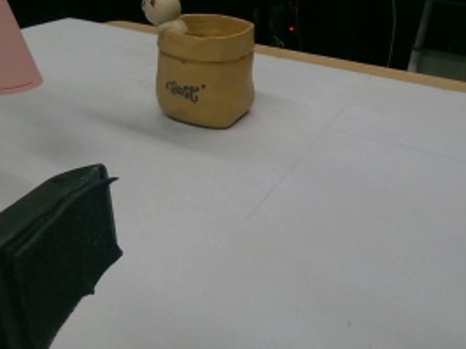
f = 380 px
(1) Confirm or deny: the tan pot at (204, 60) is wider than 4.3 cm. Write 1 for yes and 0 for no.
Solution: 1
